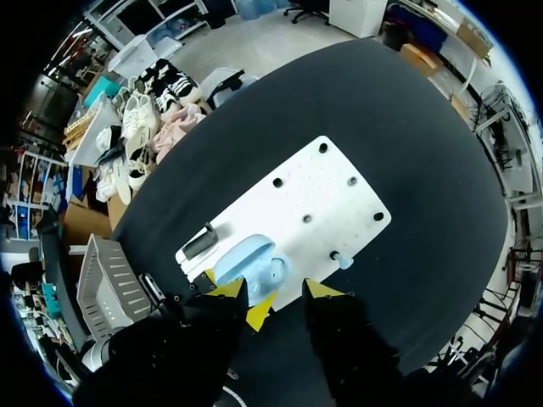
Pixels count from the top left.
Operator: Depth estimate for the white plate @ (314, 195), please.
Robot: 9.1in
